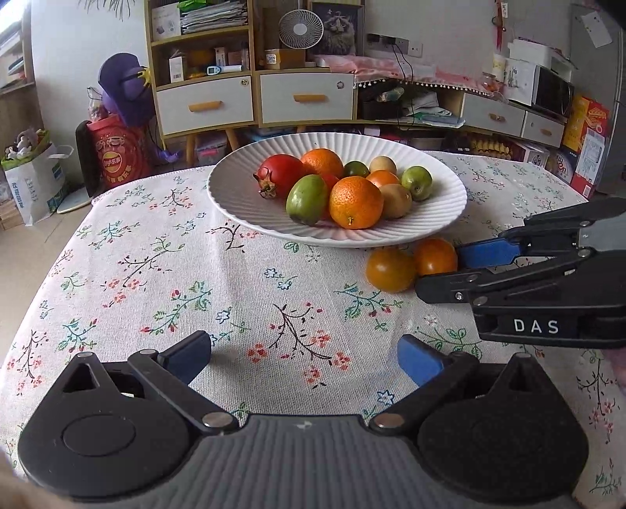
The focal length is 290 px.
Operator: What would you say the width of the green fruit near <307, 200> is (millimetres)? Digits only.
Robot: 25
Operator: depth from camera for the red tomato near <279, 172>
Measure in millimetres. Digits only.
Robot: 209
